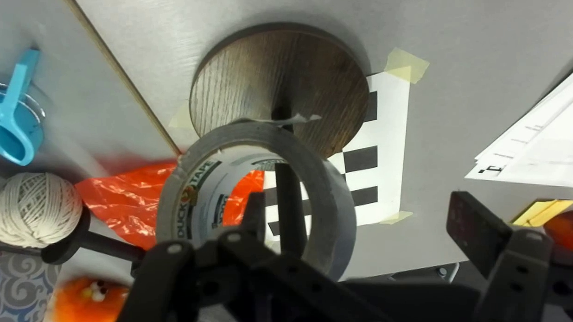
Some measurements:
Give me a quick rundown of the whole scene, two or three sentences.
A wrist camera looks down at a gray surface, with black gripper parts along the bottom and a roll of gray tape in front of a dark round wooden disc. A black-and-white patterned sheet is taped down beneath them, with shiny orange-red plastic nearby. A ball of pale string and a blue item are at the left, and white papers are at the right.
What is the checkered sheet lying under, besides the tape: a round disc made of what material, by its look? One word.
Wood
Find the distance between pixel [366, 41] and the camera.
290 mm
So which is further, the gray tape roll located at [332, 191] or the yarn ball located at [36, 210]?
the yarn ball
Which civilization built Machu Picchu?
The Inca built Machu Picchu in the 15th century.
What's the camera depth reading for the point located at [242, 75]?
290 mm
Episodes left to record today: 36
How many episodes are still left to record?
36 episodes
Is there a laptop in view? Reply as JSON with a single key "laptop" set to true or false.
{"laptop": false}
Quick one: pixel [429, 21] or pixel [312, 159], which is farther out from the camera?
pixel [429, 21]
